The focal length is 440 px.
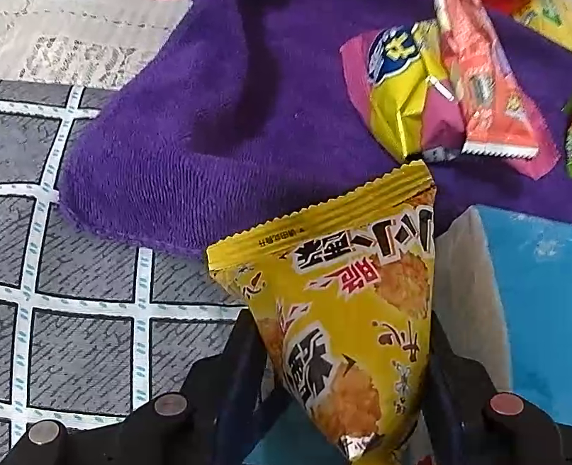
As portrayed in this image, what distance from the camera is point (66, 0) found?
212 millimetres

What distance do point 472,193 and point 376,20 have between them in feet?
0.465

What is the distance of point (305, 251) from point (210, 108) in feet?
0.240

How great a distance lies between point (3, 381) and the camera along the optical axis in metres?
0.116

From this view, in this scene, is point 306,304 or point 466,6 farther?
point 466,6

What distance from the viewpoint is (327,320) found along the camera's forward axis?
8.7 centimetres

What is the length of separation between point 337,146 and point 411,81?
4.5cm

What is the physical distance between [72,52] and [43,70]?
20mm

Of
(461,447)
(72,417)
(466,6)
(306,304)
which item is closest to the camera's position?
(461,447)

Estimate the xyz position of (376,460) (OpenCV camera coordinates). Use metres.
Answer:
(0.017, 0.047, 0.079)

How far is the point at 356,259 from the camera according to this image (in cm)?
9.7

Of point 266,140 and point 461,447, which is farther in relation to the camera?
point 266,140

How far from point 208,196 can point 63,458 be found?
91 mm

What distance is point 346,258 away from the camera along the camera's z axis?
0.098 meters

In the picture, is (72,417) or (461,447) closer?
(461,447)

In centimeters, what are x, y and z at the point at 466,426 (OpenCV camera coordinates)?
(3.2, 3.7, 7.1)

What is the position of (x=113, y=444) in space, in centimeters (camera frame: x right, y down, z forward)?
(-3.5, 4.2, 7.5)

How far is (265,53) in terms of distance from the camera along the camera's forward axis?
0.217 meters

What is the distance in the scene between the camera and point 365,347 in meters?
0.082

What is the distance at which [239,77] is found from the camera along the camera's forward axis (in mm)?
164

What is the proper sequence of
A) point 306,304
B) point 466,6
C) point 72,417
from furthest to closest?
point 466,6 → point 72,417 → point 306,304

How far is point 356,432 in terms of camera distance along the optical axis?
7.5cm

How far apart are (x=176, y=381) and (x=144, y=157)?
7.3 centimetres
